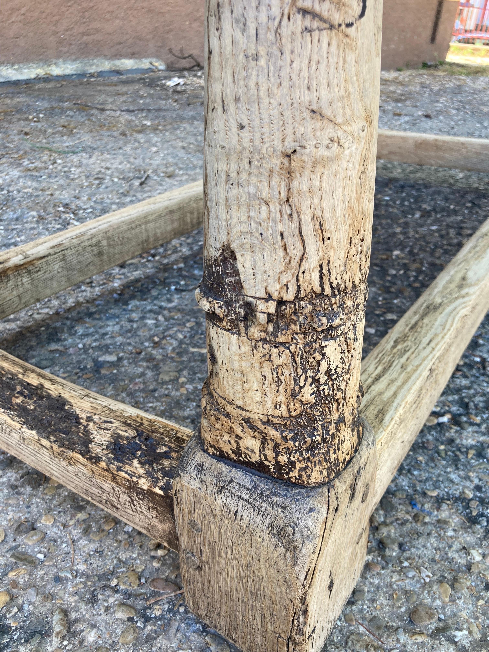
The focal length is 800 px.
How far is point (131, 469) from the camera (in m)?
0.298
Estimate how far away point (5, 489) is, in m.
0.344
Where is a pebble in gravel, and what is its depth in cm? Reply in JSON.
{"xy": [59, 625], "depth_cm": 30.7}
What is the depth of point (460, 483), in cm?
35.1
